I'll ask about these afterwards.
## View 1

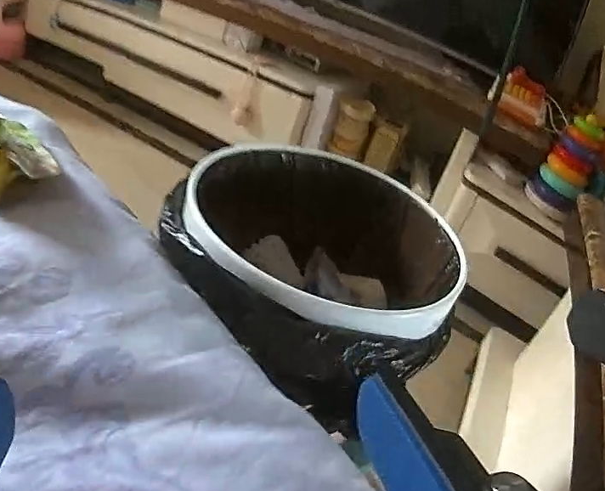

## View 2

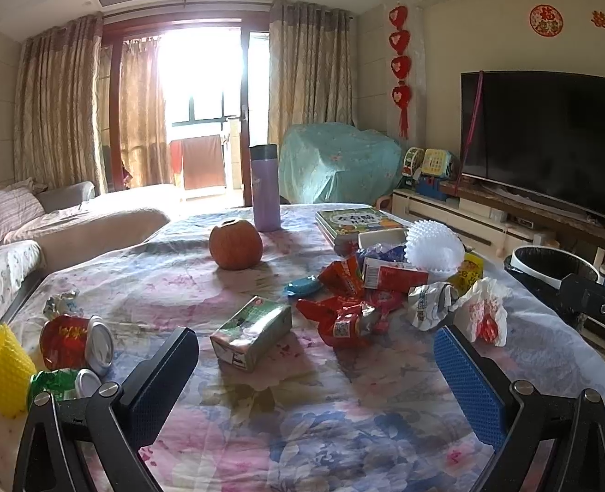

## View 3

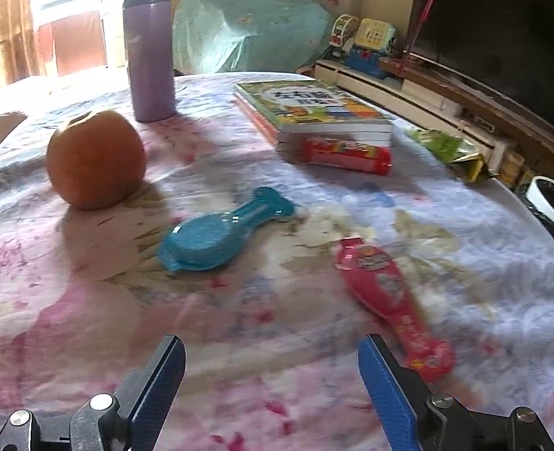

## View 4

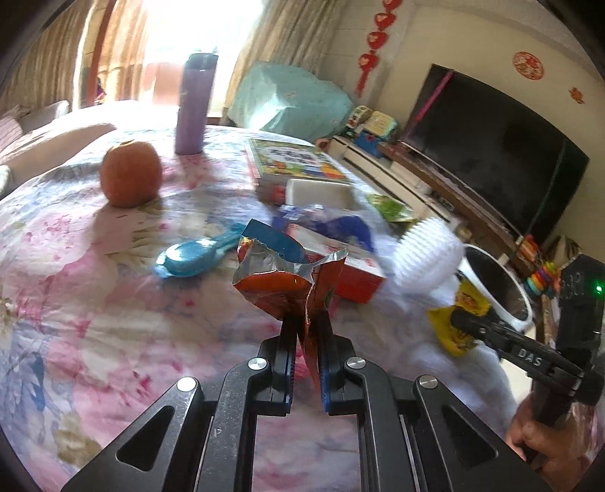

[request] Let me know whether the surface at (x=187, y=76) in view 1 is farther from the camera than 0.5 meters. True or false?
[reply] true
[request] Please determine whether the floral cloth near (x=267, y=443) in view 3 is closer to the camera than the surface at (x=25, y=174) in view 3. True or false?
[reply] true
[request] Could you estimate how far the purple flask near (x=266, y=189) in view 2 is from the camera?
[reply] Around 0.633 meters.
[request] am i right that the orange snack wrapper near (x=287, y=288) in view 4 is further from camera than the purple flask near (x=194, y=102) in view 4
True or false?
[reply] false
